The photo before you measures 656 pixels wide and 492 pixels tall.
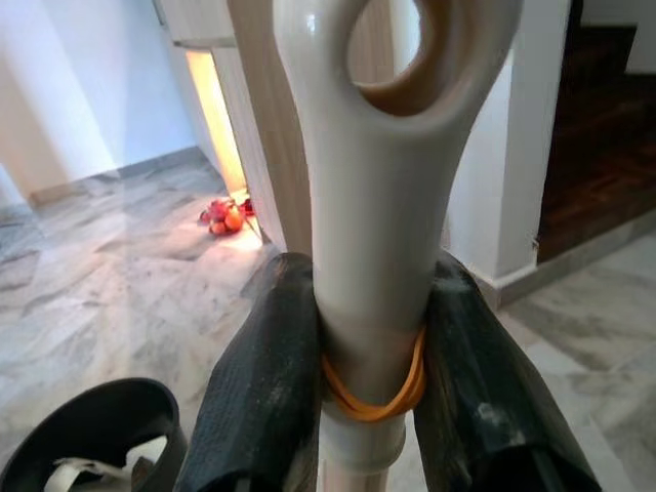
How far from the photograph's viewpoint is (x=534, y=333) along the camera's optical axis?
1058 mm

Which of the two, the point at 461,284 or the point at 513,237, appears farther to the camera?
the point at 513,237

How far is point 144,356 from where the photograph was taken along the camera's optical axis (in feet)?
4.022

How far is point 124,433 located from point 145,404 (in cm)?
7.9

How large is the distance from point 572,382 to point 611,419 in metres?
0.096

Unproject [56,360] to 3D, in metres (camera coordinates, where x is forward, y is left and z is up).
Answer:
(1.272, 0.846, -0.356)

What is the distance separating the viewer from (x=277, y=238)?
4.684 feet

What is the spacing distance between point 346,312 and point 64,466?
924 mm

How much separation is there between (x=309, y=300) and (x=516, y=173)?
995 mm

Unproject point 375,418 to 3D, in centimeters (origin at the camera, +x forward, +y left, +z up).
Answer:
(7.3, -0.8, -3.1)

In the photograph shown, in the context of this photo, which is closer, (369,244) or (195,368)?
(369,244)

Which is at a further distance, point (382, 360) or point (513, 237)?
point (513, 237)

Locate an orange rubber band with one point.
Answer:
[377, 412]

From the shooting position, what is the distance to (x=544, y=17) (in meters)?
0.814

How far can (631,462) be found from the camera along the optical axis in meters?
0.801

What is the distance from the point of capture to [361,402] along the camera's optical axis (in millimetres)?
76

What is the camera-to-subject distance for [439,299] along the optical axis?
72 mm

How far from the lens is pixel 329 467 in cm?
10.3
